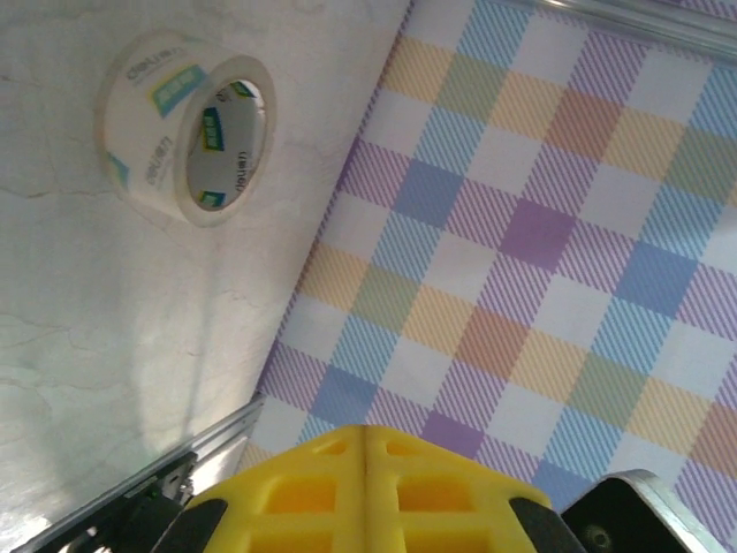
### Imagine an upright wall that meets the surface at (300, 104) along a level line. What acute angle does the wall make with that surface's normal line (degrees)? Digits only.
0

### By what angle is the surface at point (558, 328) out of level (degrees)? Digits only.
89

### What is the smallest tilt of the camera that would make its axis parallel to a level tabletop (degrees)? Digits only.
9

